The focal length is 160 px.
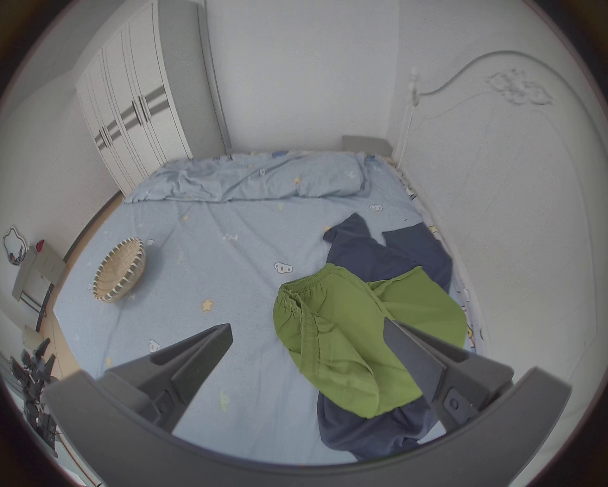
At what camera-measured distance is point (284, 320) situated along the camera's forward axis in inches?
12.88

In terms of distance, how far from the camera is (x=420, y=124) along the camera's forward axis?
569 mm

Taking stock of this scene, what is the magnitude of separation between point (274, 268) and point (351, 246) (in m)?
0.229

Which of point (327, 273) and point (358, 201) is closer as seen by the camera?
point (327, 273)

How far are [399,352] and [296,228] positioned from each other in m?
0.499

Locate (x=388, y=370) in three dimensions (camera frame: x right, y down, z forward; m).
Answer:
(0.162, 0.241, 0.243)

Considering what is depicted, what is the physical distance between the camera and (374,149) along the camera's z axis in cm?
106.6

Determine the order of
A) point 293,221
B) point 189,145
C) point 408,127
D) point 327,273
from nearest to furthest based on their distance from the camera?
point 327,273 → point 293,221 → point 408,127 → point 189,145

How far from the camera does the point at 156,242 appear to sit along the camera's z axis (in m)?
0.539

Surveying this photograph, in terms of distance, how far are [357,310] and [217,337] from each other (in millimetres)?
297

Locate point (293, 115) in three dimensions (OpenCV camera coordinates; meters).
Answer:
(-0.085, -1.132, 1.225)

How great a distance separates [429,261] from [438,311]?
0.182 meters

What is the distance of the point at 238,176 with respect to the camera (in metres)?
0.718

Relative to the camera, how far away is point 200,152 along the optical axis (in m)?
1.155

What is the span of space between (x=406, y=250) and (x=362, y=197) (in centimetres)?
28.8

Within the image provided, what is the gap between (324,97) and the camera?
108.5cm

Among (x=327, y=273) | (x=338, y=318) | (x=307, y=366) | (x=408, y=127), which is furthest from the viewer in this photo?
(x=408, y=127)

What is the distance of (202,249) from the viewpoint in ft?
1.653

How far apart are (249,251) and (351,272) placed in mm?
309

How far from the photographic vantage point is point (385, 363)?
0.810 ft

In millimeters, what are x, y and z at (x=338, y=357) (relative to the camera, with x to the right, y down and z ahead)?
(55, 177, 222)

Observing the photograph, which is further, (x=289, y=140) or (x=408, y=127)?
(x=289, y=140)

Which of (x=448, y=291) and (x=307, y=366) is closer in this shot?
(x=307, y=366)
